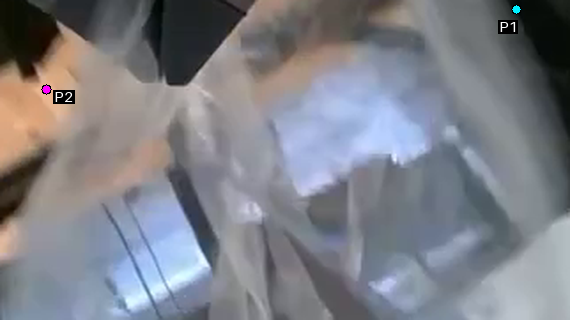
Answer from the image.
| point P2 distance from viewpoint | 23.9 inches |
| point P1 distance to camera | 27.0 inches |
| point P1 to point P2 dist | 21.1 inches |
